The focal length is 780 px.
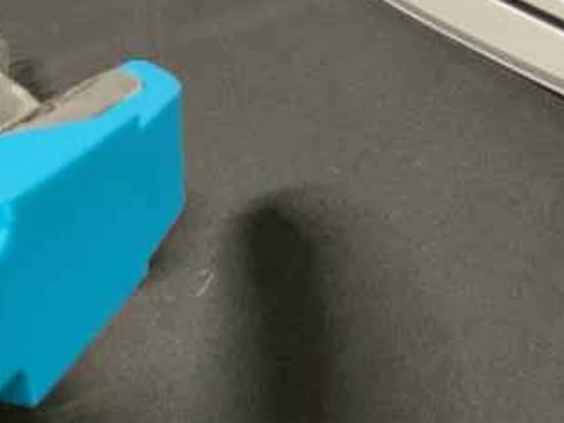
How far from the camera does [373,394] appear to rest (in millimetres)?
183

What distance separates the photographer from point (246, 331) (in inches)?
7.97

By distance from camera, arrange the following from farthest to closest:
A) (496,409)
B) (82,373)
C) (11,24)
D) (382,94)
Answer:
(11,24) → (382,94) → (82,373) → (496,409)

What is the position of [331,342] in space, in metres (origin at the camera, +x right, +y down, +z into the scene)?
(0.012, 0.033, 0.195)

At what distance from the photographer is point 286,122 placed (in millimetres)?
257

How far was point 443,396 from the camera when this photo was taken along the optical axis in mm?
179

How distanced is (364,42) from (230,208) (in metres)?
0.084

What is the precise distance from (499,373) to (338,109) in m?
0.107

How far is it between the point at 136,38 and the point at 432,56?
0.386 ft

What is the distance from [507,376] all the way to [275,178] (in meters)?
0.093

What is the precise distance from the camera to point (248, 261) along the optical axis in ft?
0.718

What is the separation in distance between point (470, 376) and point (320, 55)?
137 millimetres

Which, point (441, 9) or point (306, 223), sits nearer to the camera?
point (306, 223)

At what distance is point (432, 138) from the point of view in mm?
238

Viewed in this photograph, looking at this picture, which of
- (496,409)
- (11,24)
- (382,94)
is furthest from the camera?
(11,24)

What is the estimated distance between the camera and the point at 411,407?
0.179 m

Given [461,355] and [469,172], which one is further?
[469,172]

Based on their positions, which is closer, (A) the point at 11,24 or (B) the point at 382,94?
(B) the point at 382,94

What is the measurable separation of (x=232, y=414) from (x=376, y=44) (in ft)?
0.475

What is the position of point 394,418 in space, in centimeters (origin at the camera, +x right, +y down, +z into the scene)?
(2.5, 4.7, 17.8)

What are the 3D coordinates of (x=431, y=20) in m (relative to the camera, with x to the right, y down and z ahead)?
(0.050, -0.064, 0.271)

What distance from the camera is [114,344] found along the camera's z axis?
0.208m

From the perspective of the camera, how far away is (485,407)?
176mm
